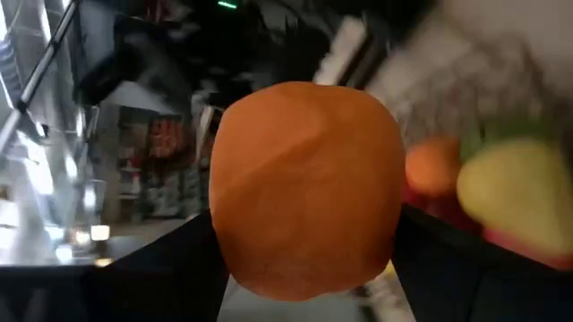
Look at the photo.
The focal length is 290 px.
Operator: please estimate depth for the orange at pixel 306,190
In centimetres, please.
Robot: About 7.8 centimetres.
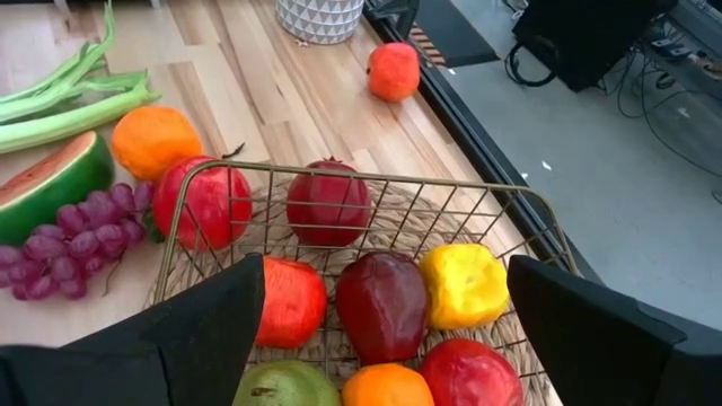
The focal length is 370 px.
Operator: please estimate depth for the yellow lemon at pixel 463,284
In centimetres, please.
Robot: About 30.4 centimetres.
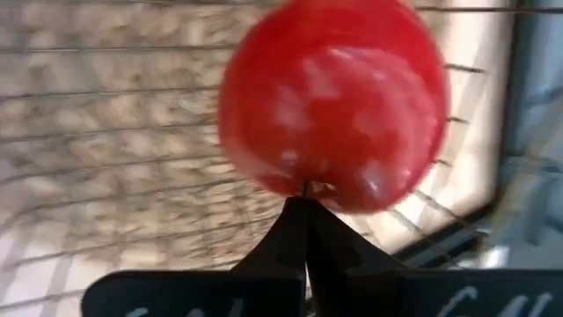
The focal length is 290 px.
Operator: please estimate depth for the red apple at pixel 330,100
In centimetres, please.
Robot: About 8.8 centimetres.
